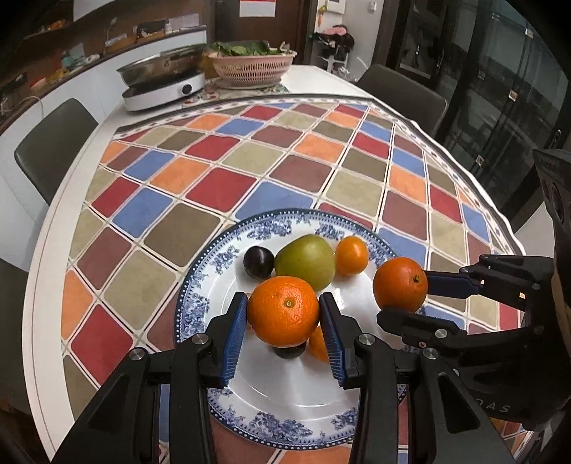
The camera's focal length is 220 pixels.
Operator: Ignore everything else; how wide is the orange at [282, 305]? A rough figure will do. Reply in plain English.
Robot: The orange at [282, 305]: about 37mm.
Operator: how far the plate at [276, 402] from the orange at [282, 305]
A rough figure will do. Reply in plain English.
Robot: 93mm or so.
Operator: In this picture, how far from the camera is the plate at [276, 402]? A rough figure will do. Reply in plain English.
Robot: Somewhere near 132mm.
